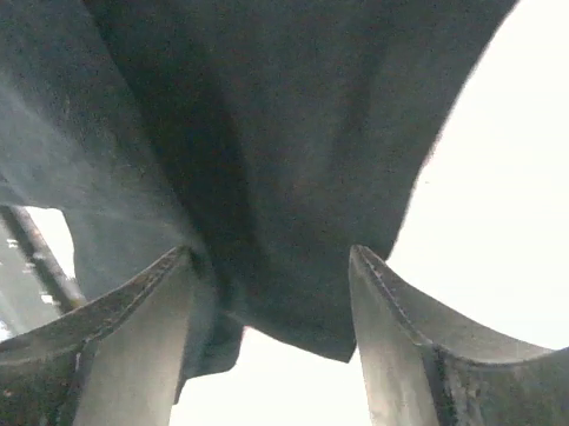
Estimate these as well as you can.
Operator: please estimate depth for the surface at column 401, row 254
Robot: approx. 6.5in
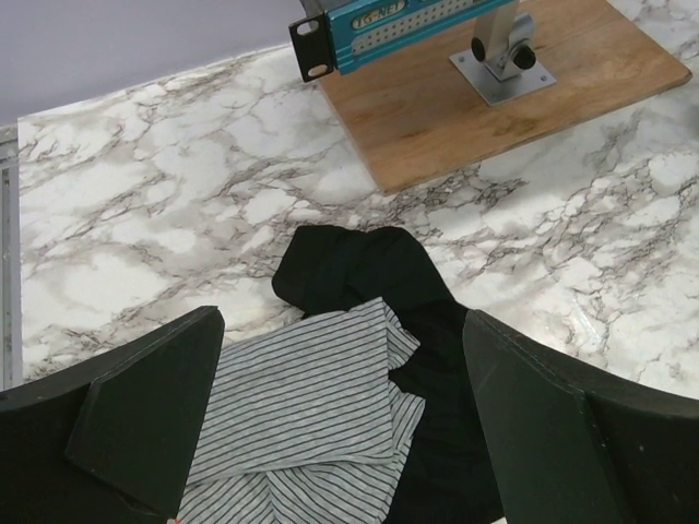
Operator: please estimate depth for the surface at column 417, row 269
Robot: approx. 16.1in
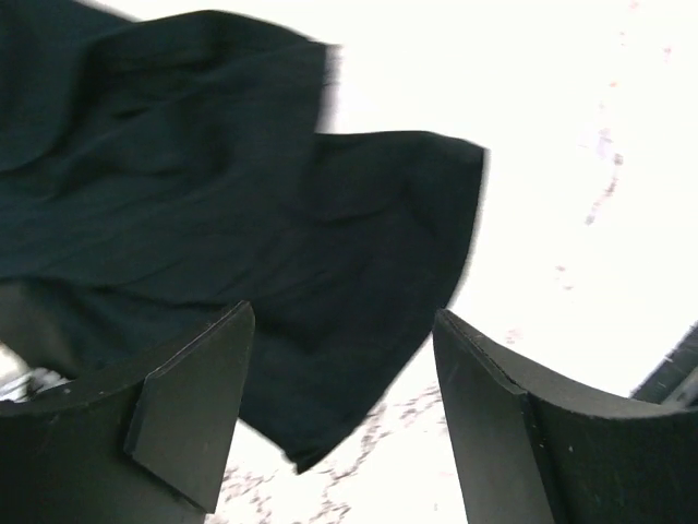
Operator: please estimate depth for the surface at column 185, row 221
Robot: approx. 7.4in
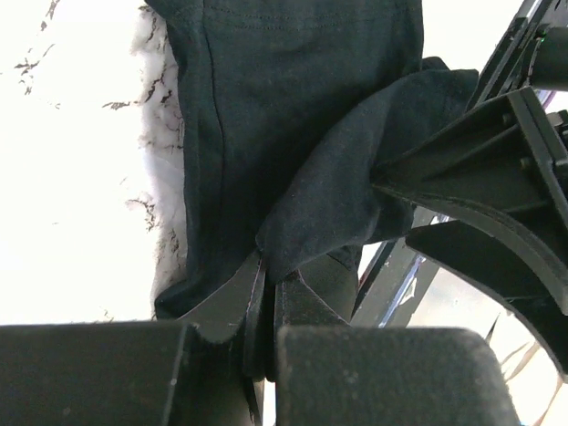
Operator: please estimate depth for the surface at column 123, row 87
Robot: approx. 5.6in
